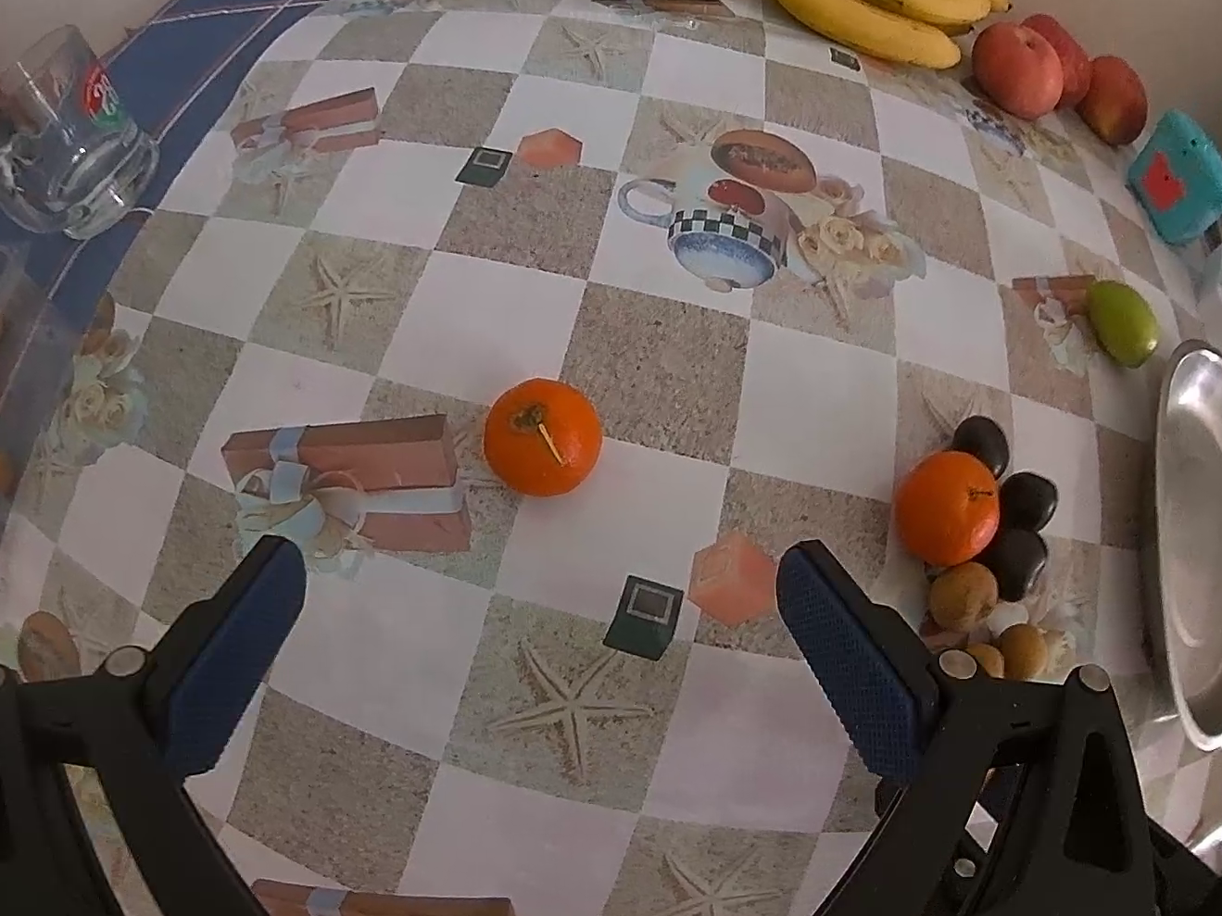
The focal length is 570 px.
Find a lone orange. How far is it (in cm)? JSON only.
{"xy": [541, 449], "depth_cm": 16.3}
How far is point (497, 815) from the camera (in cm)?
14.0
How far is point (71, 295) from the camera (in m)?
0.24
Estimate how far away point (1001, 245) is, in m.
0.22
